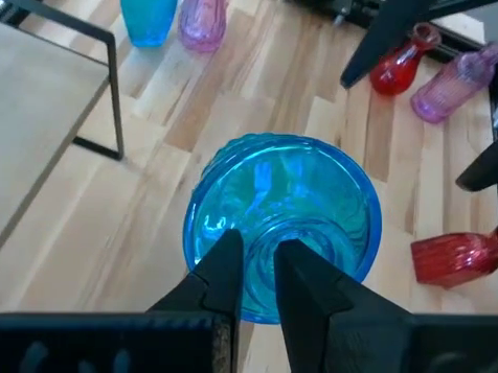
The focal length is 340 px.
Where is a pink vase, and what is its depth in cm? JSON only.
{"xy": [197, 14], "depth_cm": 45.5}
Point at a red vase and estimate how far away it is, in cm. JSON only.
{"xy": [456, 257], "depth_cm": 37.5}
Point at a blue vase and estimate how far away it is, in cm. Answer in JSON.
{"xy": [142, 16], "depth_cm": 42.0}
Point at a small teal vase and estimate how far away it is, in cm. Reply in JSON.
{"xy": [285, 190], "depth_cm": 10.8}
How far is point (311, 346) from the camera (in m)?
0.07
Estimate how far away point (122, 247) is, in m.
0.36
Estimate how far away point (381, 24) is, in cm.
9.6
